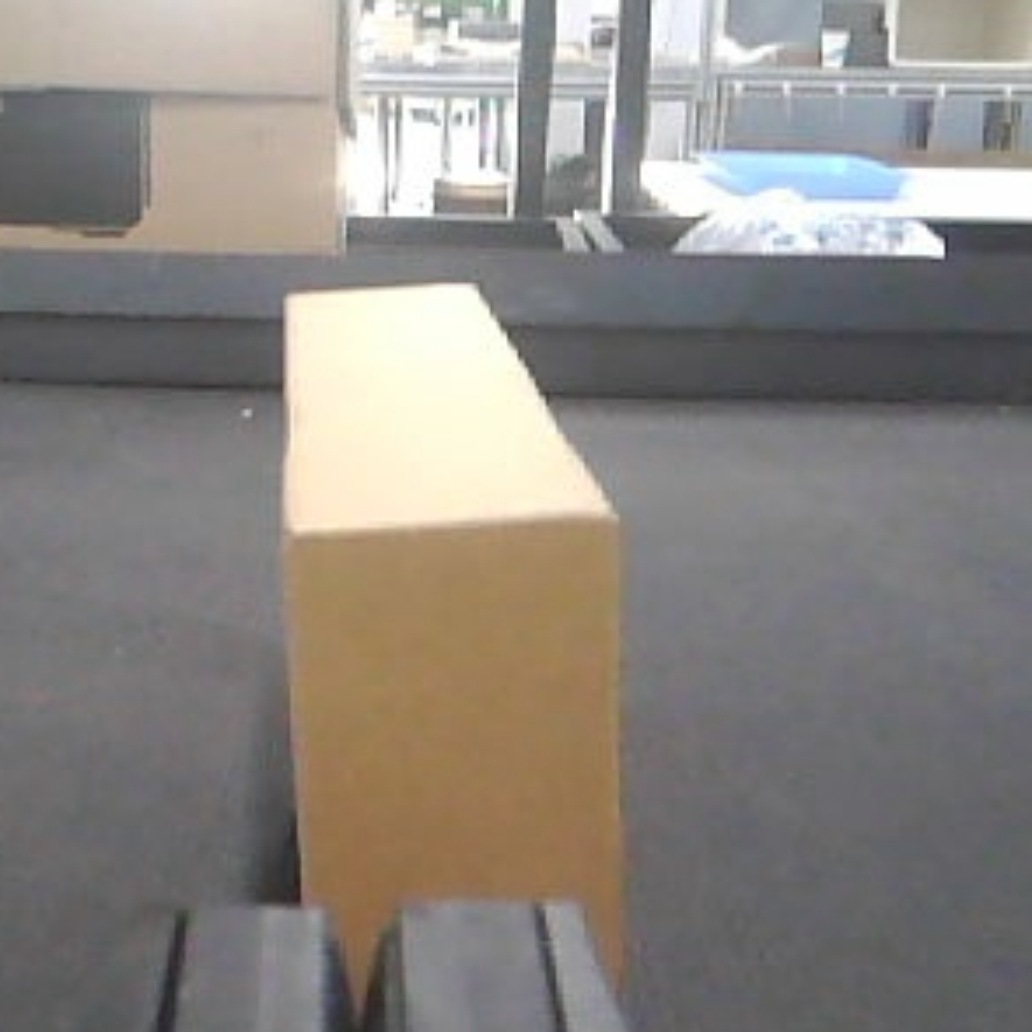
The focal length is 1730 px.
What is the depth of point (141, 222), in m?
1.010
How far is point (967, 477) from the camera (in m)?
0.837
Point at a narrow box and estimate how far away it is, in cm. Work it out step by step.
Pixel: (446, 606)
Edges: (288, 641), (621, 637)
Apparent size = sqrt((621 - 288)^2 + (641 - 637)^2) = 333 px
Real size: about 5.5 cm
Distance from the camera = focal length * real size / apparent size = 1730 * 5.5 / 333 = 28.6 cm
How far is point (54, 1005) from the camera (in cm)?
41.4
